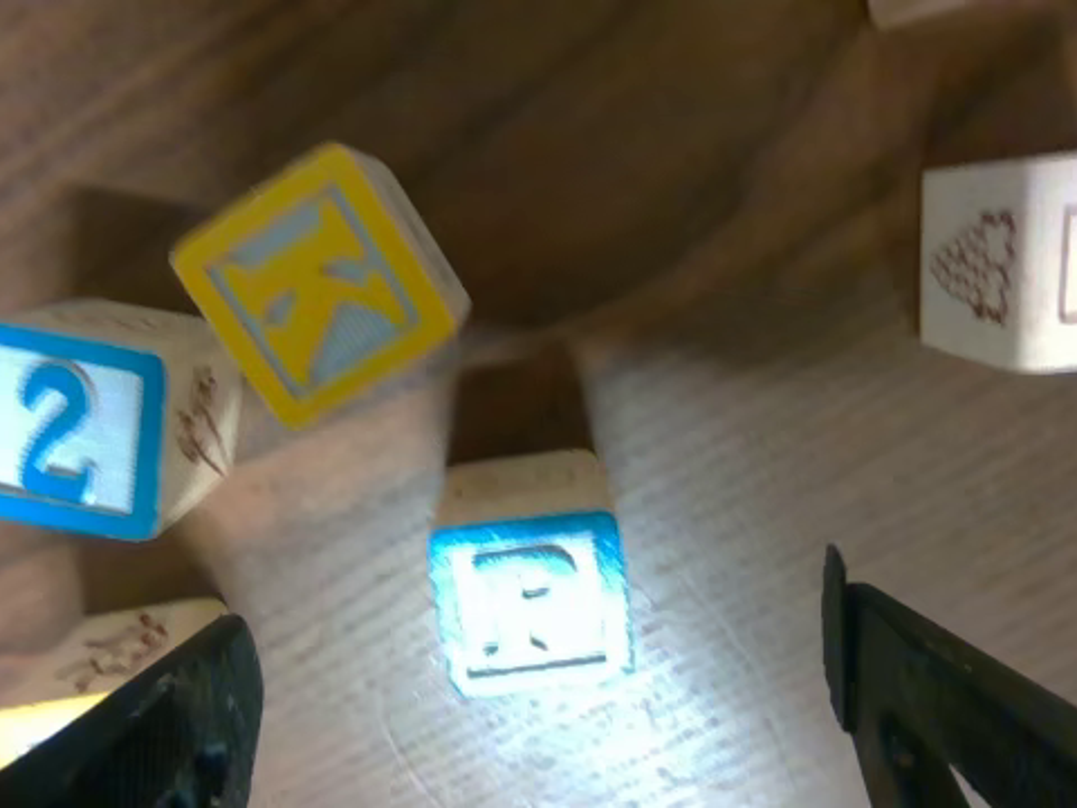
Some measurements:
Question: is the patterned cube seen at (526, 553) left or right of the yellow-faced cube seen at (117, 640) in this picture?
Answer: right

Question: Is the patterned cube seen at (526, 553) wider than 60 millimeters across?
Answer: nope

